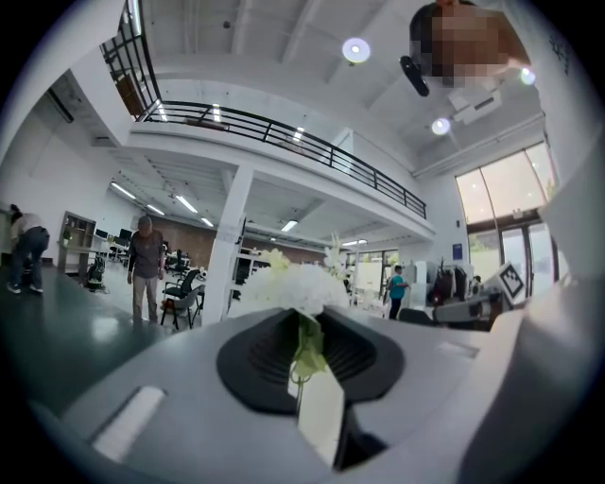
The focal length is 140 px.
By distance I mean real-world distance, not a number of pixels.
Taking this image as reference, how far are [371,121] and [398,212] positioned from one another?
3.056 metres

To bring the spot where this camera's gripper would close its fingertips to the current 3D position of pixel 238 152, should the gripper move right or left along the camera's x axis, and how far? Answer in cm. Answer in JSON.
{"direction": "left", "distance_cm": 95.4}

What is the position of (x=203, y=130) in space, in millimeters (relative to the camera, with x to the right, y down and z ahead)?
(-1457, -1559, 1527)

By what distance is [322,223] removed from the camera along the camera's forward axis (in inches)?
187.12

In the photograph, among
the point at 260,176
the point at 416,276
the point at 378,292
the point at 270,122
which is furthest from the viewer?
the point at 378,292

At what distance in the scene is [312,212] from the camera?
3.203m

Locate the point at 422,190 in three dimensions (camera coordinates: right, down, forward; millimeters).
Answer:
(4316, -1738, 4204)

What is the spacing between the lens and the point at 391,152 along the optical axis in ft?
12.276

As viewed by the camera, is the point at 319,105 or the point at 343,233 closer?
the point at 319,105

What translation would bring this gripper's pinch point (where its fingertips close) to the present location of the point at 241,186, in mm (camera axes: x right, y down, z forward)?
(-837, -735, 1637)

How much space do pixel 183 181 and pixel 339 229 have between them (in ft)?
16.095

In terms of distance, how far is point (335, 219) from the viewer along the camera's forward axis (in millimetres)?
4288

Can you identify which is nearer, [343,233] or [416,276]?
[416,276]

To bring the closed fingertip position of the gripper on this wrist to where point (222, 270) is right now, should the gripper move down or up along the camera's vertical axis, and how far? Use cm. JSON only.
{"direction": "down", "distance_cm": 34.5}

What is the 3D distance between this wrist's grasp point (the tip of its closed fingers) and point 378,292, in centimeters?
636.2

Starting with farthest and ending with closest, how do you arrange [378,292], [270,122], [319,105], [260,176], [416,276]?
[378,292] > [416,276] > [319,105] > [270,122] > [260,176]

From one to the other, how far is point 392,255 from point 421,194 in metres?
2.594

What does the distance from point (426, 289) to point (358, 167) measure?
12.853 ft

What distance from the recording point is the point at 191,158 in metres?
1.614

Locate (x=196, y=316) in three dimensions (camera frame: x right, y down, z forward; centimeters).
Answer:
(-210.1, 153.1, 218.6)

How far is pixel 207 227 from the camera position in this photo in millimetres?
5238

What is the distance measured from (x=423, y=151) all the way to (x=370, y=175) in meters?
3.584

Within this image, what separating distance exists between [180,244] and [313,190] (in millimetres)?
5795

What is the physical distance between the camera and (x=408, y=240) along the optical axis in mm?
4456

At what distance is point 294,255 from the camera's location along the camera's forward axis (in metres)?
6.711

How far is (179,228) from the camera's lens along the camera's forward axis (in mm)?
4721

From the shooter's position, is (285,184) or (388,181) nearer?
(285,184)
